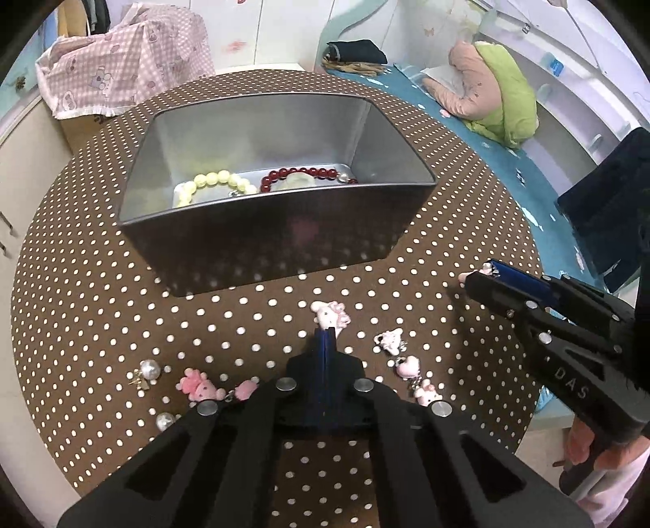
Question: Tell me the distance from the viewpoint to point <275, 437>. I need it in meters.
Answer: Its depth is about 0.06 meters.

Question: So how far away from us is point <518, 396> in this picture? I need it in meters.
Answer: About 0.13 meters.

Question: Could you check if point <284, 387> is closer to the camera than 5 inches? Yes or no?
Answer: yes

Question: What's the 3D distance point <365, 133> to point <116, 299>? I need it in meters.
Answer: It's about 0.21 meters.

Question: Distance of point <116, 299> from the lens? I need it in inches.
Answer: Maybe 5 inches.

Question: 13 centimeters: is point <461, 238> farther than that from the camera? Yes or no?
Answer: yes

